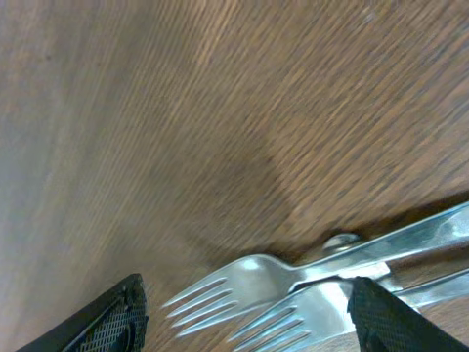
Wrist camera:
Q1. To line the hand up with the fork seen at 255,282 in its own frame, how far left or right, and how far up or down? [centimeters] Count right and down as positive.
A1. (0.4, 4.3)

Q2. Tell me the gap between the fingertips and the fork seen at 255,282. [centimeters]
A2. 6.6

